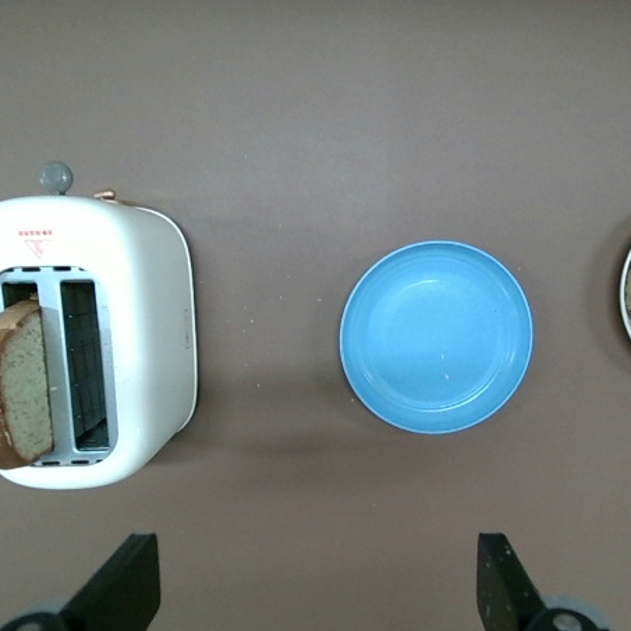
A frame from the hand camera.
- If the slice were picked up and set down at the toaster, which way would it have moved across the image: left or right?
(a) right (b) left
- (a)
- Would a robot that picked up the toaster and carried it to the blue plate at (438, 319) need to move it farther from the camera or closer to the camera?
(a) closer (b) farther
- (b)
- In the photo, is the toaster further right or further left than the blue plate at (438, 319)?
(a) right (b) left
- (b)
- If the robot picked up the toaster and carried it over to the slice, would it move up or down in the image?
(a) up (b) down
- (b)
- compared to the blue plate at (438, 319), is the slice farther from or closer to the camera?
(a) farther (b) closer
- (b)
